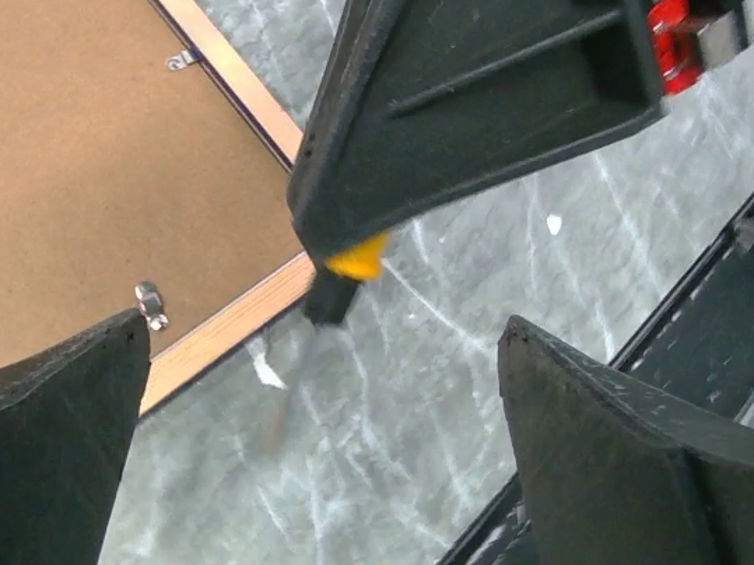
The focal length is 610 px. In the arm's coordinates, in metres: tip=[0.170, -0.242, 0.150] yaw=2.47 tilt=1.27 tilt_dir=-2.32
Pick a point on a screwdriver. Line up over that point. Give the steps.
Screwdriver: at (351, 267)
Where the gripper would land: (264, 399)
Error right in the picture ≈ 0.005 m
Error up in the picture ≈ 0.013 m
Picture right, in the arm's axes = (cos(yaw), sin(yaw)) = (cos(2.47), sin(2.47)) = (-0.783, 0.622)
Picture up, in the arm's axes = (-sin(yaw), cos(yaw)) = (-0.622, -0.783)
Move = error right × picture right + error up × picture up = 0.005 × (-0.783, 0.622) + 0.013 × (-0.622, -0.783) = (-0.012, -0.007) m
New position = tip + move = (0.170, -0.242) + (-0.012, -0.007) = (0.158, -0.249) m
Distance to move = √((-0.012)² + (-0.007)²) = 0.014 m
Already lined up (within 0.02 m)? 0.014 < 0.02, so yes
